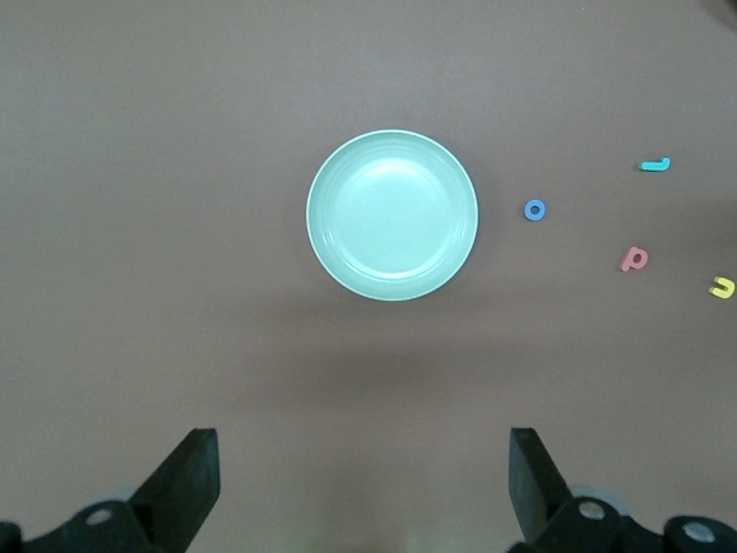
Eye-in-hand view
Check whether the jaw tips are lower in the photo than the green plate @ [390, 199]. yes
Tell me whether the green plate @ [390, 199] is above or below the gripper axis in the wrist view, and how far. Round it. 9 centimeters up
